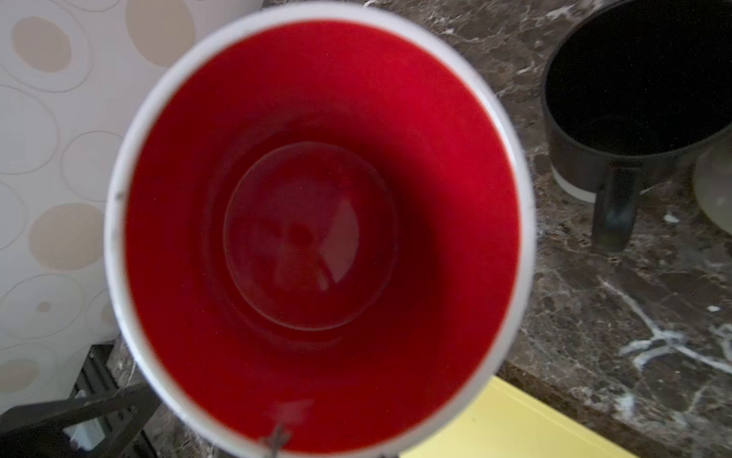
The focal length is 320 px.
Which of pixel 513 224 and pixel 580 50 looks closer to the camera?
pixel 513 224

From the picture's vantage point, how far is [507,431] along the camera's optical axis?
0.250m

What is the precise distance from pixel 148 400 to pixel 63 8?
484 mm

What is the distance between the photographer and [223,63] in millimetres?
62

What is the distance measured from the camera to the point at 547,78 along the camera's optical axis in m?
0.202

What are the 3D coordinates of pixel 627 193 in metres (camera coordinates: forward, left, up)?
(0.184, -0.134, 0.017)

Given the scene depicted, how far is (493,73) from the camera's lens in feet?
1.064

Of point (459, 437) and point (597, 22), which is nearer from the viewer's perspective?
point (597, 22)

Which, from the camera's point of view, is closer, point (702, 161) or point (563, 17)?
point (702, 161)

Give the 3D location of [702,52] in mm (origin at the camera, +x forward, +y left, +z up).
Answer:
(194, -178, 89)

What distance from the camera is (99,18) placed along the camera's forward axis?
401 millimetres

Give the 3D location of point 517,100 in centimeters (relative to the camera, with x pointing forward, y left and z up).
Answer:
(30.9, -13.5, 11.0)

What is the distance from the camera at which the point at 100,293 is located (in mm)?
508

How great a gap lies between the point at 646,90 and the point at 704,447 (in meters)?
0.208

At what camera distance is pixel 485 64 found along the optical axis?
0.330 metres

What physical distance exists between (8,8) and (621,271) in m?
0.667

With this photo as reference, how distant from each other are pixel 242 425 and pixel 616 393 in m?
0.268

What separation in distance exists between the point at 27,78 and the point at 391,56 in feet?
1.788

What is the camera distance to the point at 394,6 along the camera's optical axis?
397 mm

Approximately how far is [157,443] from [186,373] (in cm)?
49.2

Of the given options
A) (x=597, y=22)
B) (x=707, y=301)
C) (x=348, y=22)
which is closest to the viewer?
(x=348, y=22)

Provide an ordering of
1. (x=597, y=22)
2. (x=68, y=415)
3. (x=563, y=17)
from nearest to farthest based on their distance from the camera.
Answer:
(x=68, y=415)
(x=597, y=22)
(x=563, y=17)

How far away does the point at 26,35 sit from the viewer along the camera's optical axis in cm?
34.9
